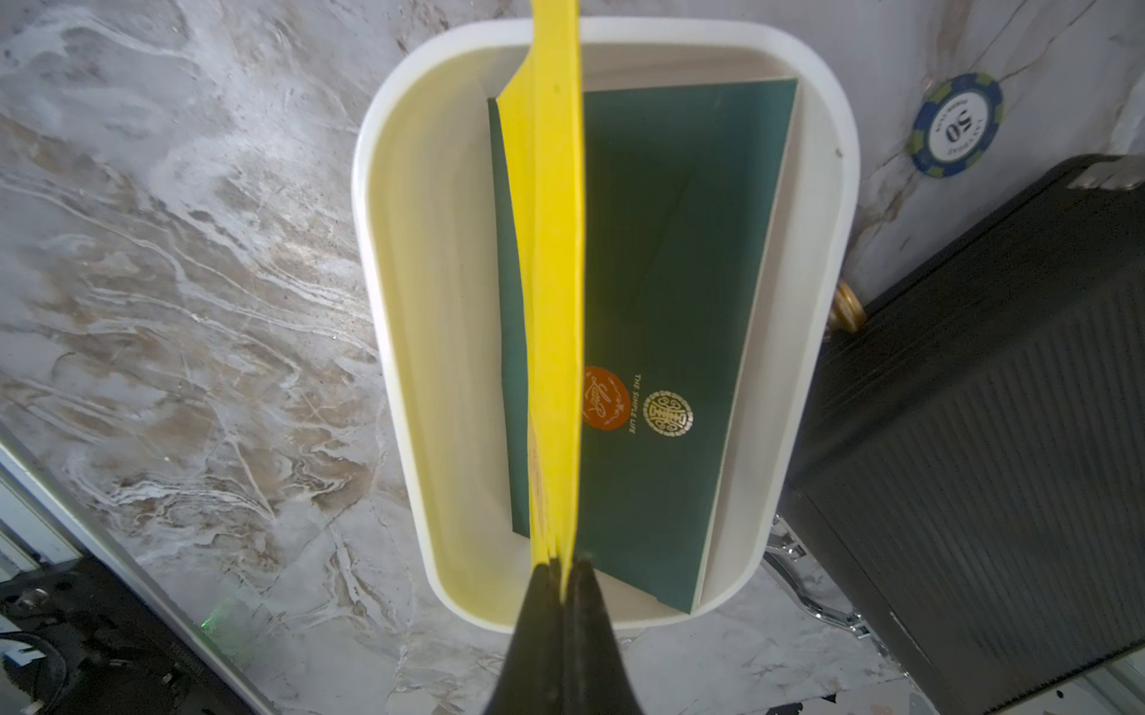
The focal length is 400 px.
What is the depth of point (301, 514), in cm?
25.1
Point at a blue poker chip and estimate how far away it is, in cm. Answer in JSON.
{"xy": [960, 115], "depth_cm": 18.4}
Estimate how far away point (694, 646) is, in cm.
33.6
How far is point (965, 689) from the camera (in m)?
0.267
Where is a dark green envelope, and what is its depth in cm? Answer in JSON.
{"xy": [681, 147], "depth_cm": 13.0}
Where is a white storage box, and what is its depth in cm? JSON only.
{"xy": [423, 170], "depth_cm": 14.7}
